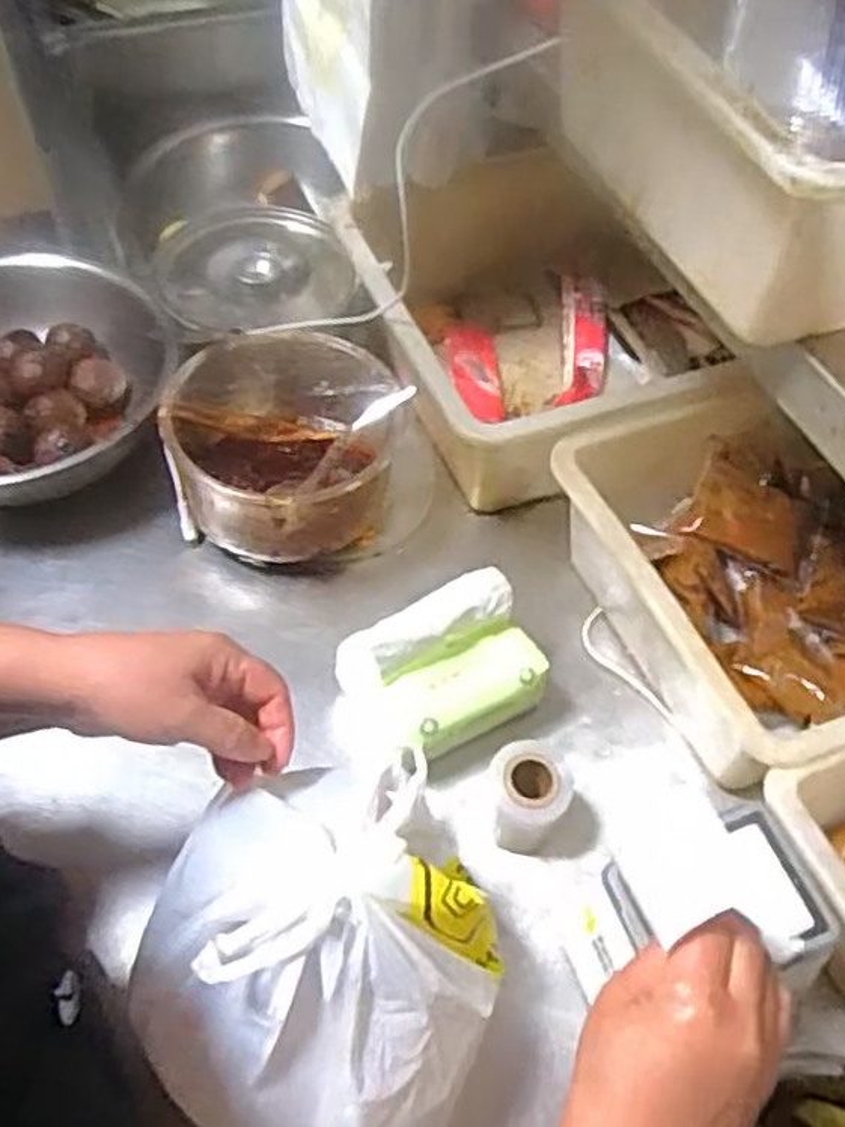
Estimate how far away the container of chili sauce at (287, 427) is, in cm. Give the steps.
Edge pixels: (158, 429), (404, 429)
Physical size: about 19.3 cm
Apparent size = 404 - 158 = 246 px
Focal length: about 980 px
Depth = focal length * physical size / apparent size = 980 * 19.3 / 246 = 76.9 cm
